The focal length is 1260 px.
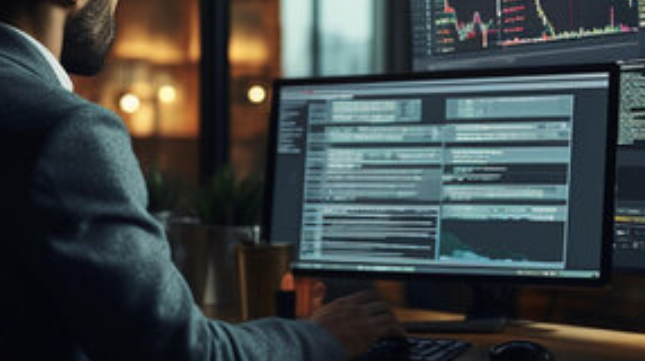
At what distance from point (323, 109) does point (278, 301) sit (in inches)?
15.9

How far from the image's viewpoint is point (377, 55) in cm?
510

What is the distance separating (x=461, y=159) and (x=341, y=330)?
50 cm

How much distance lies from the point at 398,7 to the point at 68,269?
5.92 ft

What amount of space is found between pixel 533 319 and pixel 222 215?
71 centimetres

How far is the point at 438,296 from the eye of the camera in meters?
2.75

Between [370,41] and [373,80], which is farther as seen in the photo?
[370,41]

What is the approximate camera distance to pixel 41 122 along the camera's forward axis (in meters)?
1.36

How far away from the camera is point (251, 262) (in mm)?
2252

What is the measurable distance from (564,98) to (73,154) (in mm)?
934

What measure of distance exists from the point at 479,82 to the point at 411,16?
0.53 m

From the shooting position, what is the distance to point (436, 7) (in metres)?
2.52

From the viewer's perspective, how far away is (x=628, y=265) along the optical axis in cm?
209

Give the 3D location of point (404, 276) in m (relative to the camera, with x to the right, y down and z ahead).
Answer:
(0.14, 0.16, 2.15)

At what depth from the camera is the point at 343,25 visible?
19.0 ft

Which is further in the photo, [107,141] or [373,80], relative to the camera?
[373,80]

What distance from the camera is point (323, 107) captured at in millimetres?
2296

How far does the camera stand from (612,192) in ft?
6.36

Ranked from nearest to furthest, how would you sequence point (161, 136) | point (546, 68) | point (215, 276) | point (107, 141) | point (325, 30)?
1. point (107, 141)
2. point (546, 68)
3. point (215, 276)
4. point (161, 136)
5. point (325, 30)

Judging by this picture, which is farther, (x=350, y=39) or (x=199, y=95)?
(x=350, y=39)

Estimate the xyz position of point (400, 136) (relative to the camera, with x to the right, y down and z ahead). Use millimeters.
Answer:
(135, -76, 2187)

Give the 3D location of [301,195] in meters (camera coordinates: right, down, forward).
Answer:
(-0.04, 0.03, 2.29)

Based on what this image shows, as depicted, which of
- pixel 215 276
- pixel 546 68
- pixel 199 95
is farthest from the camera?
pixel 199 95
